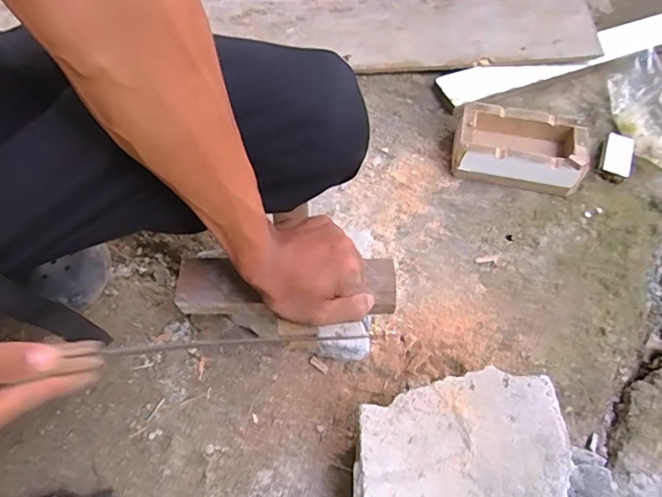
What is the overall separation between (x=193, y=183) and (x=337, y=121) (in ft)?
0.391

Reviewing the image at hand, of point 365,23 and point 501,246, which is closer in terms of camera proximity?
point 501,246

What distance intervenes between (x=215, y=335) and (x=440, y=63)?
1.810 ft

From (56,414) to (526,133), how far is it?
69.2 cm

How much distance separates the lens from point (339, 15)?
2.665 ft

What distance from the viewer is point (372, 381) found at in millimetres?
535

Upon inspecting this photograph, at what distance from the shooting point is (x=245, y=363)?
0.542 meters

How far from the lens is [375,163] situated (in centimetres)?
68.1

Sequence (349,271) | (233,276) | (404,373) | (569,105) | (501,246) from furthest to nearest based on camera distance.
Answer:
(569,105) > (501,246) > (404,373) > (233,276) > (349,271)

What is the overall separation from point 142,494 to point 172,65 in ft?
1.409

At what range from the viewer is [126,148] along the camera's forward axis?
10.86 inches

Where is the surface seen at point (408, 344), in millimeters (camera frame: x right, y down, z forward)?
(92, 114, 557)

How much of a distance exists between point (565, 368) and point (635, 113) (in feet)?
1.454

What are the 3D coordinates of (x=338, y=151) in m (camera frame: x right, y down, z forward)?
(0.006, -0.073, 0.353)

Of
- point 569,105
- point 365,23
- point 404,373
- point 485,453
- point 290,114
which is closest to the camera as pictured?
point 290,114

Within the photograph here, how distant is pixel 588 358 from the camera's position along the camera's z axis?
0.550 meters

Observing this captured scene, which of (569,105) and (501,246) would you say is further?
(569,105)

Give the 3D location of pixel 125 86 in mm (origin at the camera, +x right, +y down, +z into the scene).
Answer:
(-105, -82, 238)

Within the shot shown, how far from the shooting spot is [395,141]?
70.9 cm

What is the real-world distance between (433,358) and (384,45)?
0.543 m

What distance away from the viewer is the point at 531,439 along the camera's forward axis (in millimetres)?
430

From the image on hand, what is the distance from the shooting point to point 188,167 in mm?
287

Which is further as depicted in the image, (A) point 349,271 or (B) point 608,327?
(B) point 608,327
